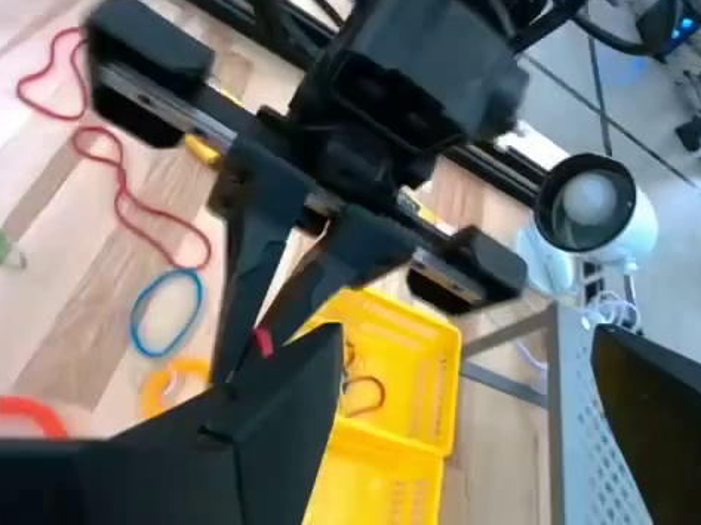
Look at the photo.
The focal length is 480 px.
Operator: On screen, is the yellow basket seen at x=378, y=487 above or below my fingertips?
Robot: below
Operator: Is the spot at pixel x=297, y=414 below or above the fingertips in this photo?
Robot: below
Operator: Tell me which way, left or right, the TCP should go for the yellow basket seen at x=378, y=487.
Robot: left
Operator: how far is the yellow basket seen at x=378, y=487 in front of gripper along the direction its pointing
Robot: around 0.204 meters
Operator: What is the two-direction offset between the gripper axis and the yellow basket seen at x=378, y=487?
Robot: 0.047 meters left / 0.252 meters down
